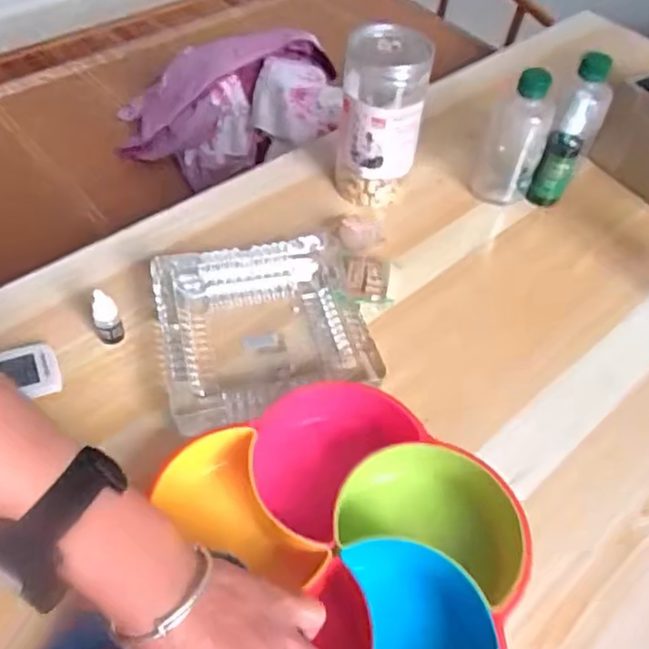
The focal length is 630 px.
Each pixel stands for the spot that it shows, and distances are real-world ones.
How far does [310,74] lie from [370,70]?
64.6cm

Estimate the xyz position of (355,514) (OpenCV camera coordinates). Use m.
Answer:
(0.024, 0.149, 0.489)

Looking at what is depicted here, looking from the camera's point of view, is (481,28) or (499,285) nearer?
(499,285)

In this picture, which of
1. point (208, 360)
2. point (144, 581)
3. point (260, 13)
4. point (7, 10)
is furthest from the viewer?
point (7, 10)

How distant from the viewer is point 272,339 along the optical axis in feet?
1.907

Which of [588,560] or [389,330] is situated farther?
[389,330]

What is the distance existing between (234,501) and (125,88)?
1258 millimetres

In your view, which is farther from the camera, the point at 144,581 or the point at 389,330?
the point at 389,330

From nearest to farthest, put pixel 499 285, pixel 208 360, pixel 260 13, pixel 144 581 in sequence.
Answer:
1. pixel 144 581
2. pixel 208 360
3. pixel 499 285
4. pixel 260 13

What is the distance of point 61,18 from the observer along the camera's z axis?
2.032m

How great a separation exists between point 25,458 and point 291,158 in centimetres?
55.3

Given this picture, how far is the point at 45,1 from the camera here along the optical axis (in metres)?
2.016

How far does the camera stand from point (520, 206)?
2.384 feet

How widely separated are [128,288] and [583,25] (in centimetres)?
79.9

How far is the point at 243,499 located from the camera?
475 mm

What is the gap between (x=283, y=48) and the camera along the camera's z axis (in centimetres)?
122.1

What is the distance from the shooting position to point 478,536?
0.466 meters

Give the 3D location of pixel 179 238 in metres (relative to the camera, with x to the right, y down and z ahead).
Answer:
(-0.153, -0.090, 0.664)

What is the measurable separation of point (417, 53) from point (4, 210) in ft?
3.574

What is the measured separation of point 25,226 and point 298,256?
987 millimetres

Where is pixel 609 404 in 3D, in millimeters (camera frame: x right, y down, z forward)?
(258, 73, 567)

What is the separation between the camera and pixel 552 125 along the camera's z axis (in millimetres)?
684

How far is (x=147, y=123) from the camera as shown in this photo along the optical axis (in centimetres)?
140.5
